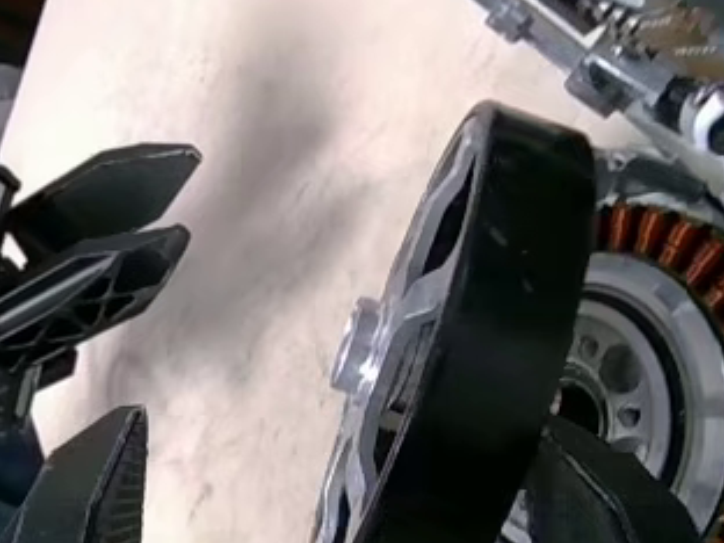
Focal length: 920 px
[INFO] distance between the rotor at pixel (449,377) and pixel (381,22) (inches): 8.6
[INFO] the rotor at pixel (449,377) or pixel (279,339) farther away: pixel (279,339)
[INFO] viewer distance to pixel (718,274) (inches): 5.5
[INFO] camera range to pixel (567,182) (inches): 3.8
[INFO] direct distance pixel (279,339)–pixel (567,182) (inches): 8.1
